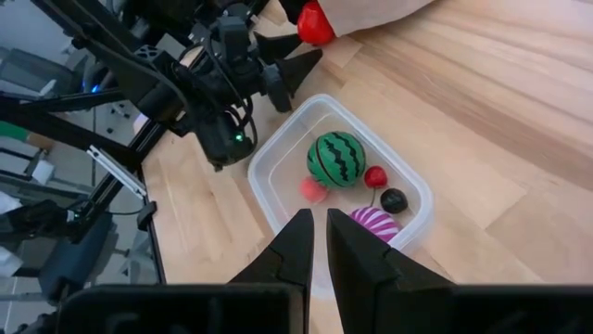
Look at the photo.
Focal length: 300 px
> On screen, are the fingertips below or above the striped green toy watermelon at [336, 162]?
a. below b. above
a. below
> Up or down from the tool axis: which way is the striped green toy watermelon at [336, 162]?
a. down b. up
a. down
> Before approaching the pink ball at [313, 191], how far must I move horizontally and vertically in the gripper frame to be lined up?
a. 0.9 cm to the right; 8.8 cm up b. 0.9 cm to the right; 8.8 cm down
b. 0.9 cm to the right; 8.8 cm down
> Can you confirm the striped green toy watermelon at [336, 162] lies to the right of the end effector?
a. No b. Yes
b. Yes
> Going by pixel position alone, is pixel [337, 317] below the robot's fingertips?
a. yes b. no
a. yes
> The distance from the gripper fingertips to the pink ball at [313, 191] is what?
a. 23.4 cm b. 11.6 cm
a. 23.4 cm
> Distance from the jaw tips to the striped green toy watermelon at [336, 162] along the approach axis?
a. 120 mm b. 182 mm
b. 182 mm
